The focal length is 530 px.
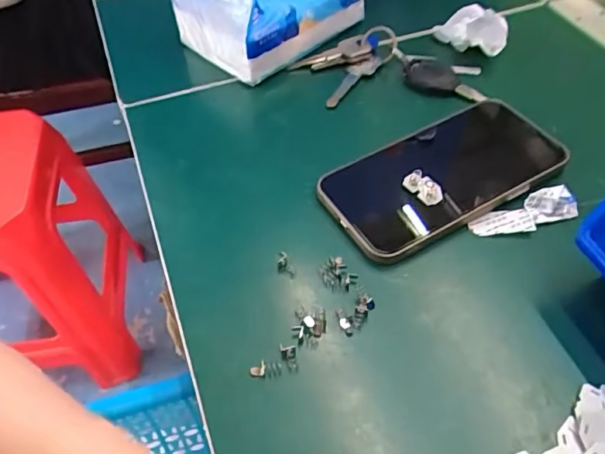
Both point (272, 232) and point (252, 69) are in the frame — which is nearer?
point (272, 232)

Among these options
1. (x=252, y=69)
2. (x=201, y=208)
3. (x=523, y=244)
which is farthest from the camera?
(x=252, y=69)

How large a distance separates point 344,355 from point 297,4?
0.902 feet

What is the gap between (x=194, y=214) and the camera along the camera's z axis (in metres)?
0.346

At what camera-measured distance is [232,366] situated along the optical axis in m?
0.273

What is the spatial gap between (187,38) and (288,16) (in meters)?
0.102

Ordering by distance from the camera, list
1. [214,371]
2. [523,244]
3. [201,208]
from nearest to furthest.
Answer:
1. [214,371]
2. [523,244]
3. [201,208]

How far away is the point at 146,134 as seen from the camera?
39.0 centimetres

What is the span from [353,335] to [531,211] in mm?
139

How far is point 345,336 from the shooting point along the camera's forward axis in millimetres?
284

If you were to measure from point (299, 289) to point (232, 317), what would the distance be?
4.1cm

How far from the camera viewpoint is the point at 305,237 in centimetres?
32.2

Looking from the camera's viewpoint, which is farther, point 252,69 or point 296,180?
point 252,69

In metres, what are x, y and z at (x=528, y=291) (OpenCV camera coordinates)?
(0.128, 0.037, 0.298)

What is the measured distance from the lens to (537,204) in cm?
32.6

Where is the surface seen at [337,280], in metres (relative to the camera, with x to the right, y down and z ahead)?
(0.020, 0.030, 0.302)

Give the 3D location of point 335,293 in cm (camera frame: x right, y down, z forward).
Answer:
(1.8, 3.7, 29.8)

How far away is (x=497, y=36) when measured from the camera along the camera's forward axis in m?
0.414

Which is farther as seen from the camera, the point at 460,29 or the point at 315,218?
the point at 460,29

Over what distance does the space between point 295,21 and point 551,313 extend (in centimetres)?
27.5

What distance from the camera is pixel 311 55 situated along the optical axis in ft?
1.427

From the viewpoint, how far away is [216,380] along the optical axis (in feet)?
0.889

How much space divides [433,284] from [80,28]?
0.853 metres
